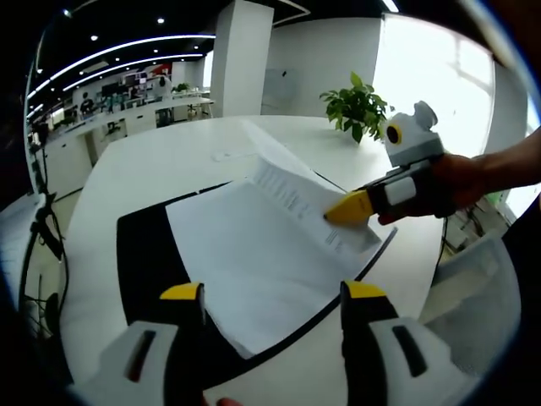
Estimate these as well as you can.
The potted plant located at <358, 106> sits 71 centimetres from the camera.
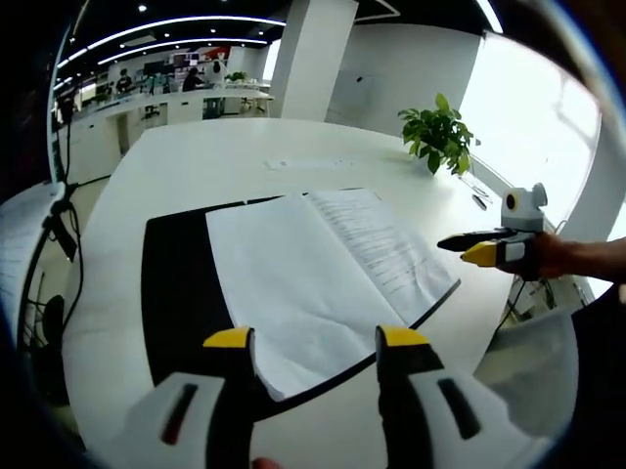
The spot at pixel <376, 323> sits 22 centimetres from the camera.
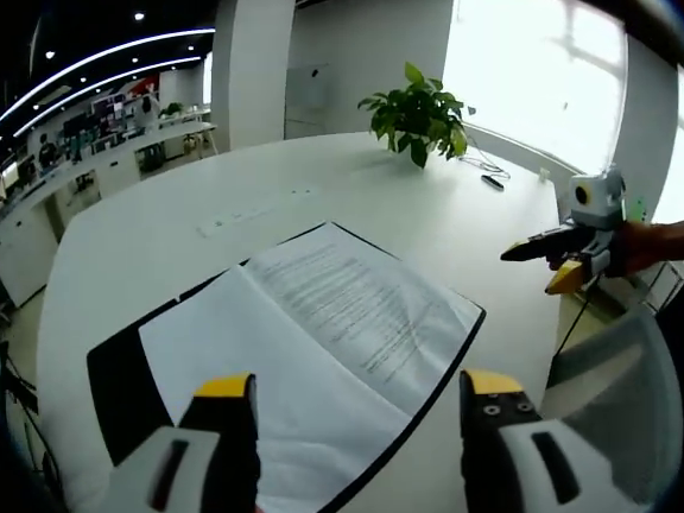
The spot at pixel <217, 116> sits 228 centimetres from the camera.
